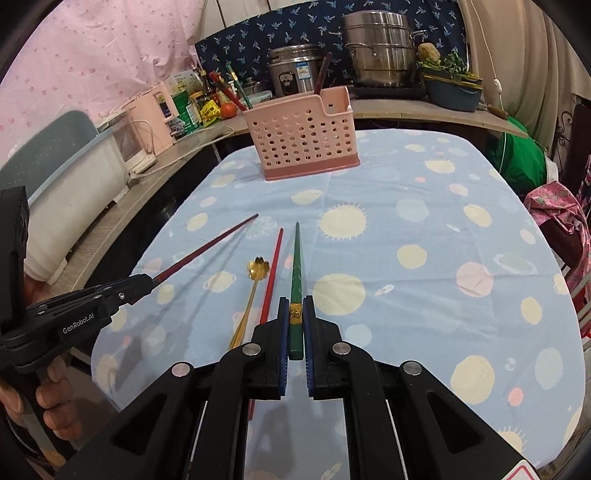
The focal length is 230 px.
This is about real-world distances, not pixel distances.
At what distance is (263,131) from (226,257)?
0.22 metres

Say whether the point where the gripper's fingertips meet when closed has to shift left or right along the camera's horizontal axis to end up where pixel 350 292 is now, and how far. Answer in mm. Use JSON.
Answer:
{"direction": "right", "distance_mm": 53}

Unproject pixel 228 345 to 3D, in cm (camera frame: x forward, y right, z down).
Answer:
(21.1, -7.0, 9.9)

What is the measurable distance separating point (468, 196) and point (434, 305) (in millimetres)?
206

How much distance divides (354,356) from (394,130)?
1.921 feet

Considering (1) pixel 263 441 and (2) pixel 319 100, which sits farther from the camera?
(2) pixel 319 100

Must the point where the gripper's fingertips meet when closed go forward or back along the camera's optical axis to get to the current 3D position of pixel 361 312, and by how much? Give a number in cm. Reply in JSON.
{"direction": "forward", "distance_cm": 7.6}

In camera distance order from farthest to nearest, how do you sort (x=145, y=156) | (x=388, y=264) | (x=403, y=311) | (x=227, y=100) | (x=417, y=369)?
(x=227, y=100) > (x=145, y=156) > (x=388, y=264) > (x=403, y=311) > (x=417, y=369)

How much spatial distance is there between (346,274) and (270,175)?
0.891 ft

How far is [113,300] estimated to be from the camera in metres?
0.11

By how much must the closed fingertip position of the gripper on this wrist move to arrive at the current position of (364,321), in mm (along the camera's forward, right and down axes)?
(69, 61, 32)

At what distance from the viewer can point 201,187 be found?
0.50 m

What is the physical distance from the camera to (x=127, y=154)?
537 mm

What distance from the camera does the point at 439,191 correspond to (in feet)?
0.96

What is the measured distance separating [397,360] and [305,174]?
343 millimetres

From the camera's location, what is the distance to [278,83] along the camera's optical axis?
30.25 inches

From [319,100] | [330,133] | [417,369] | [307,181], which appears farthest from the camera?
[307,181]

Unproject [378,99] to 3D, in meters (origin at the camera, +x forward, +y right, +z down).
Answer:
(0.657, 0.292, -0.531)

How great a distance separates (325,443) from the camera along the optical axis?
129 mm

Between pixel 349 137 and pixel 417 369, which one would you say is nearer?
pixel 417 369

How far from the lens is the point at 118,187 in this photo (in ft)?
1.39

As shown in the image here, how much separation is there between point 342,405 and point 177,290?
25.0cm

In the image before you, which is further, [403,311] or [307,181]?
[307,181]

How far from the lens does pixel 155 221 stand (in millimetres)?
604

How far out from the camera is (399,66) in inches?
21.83

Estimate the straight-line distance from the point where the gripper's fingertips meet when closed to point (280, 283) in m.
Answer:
0.12

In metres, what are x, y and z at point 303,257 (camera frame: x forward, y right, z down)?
(0.271, 0.007, 0.011)
